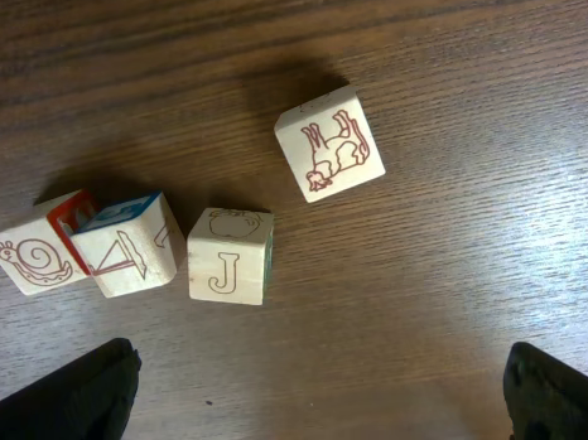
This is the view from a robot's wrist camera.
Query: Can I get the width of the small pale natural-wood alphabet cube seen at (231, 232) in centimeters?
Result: 3.2 cm
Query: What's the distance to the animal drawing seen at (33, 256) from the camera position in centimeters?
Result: 15.9 cm
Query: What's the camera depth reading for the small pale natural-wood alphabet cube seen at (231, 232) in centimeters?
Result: 16.2 cm
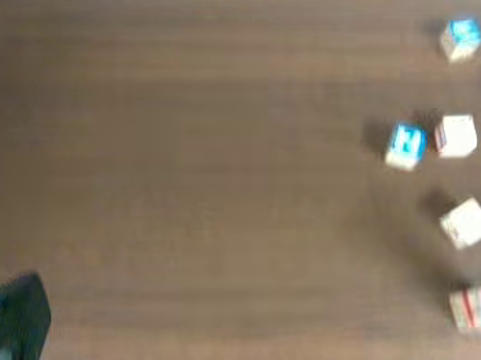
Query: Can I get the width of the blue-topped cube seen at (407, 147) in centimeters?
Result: 3.6 cm
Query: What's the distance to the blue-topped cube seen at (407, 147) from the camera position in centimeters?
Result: 44.8 cm
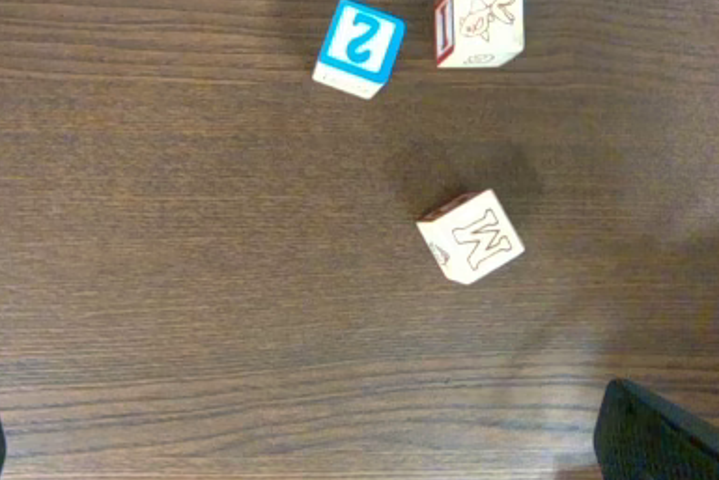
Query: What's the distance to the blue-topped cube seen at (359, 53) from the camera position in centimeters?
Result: 25.3 cm
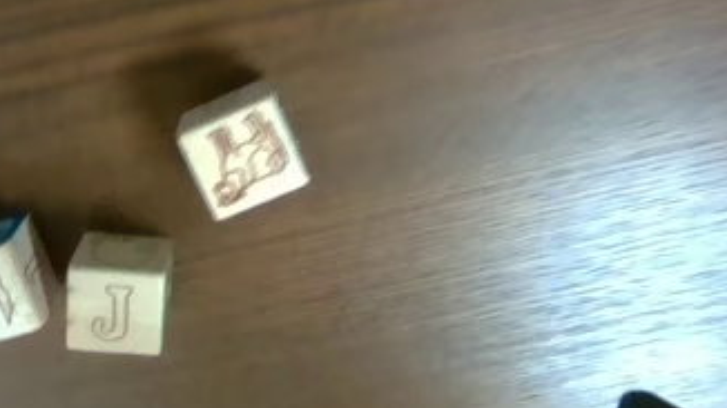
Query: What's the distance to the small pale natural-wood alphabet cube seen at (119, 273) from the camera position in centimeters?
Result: 22.3 cm
